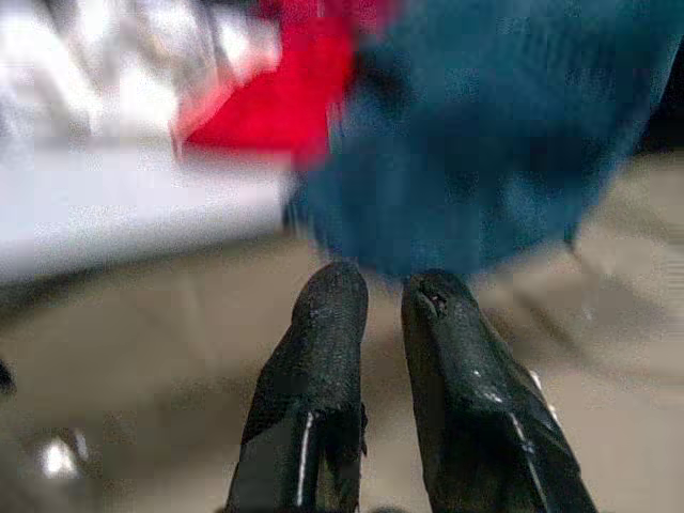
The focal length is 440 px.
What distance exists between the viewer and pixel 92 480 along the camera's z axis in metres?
0.86

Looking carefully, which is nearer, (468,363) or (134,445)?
(468,363)

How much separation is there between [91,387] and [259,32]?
0.72 metres

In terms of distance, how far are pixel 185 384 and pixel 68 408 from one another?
0.20 m

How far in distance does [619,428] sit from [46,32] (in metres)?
1.09

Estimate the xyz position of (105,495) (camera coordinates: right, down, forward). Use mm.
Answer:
(-464, 464, 845)

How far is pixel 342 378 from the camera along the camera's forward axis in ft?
0.20

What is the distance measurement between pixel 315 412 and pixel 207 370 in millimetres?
902

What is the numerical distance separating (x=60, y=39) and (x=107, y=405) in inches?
28.69

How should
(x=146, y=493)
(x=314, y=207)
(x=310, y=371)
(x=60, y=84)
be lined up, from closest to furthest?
1. (x=310, y=371)
2. (x=314, y=207)
3. (x=60, y=84)
4. (x=146, y=493)

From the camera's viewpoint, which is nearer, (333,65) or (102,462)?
(333,65)

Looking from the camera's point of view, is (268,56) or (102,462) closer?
(268,56)

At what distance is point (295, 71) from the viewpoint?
290 millimetres

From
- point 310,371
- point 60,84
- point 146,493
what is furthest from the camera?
point 146,493

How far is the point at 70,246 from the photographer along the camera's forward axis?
0.17 m

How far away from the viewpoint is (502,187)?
17.4 centimetres

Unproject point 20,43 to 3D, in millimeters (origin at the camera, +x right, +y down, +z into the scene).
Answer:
(-202, -133, 273)

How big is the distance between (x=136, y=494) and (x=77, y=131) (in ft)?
2.76

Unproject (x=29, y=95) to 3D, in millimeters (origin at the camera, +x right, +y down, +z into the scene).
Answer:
(-191, -98, 264)

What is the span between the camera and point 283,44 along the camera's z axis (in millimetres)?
329

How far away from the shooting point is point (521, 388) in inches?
2.39

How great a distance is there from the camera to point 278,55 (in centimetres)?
31.2

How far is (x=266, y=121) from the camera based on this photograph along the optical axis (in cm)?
24.0
